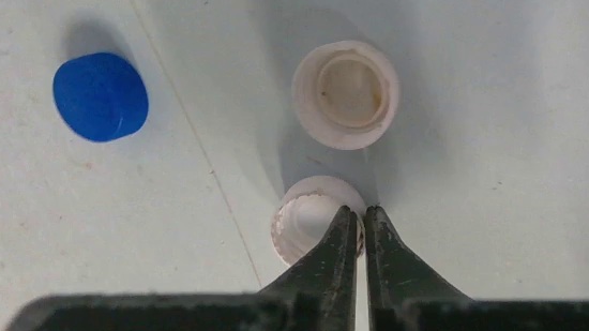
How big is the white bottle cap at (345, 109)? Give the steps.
Real size ≈ 3.3 cm
Endpoints: (345, 41), (345, 149)
Size in pixels = 149 - 41 = 108 px
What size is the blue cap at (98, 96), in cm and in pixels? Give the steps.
Real size ≈ 3.1 cm
Endpoints: (58, 109), (142, 84)
Size in pixels = √((142 - 58)² + (109 - 84)²) = 88 px
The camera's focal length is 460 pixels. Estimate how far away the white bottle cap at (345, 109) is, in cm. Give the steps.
Depth = focal length · real size / size in pixels = 460 · 3.3 / 108 = 14.1 cm
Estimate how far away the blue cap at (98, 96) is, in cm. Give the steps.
Depth = focal length · real size / size in pixels = 460 · 3.1 / 88 = 16.2 cm
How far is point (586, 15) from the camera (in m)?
0.117
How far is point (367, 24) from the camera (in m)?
0.133
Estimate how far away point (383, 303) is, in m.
0.076
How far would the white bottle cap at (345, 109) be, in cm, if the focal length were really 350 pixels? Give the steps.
Depth = focal length · real size / size in pixels = 350 · 3.3 / 108 = 10.7 cm
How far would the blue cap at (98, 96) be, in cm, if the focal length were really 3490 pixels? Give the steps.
Depth = focal length · real size / size in pixels = 3490 · 3.1 / 88 = 122.9 cm
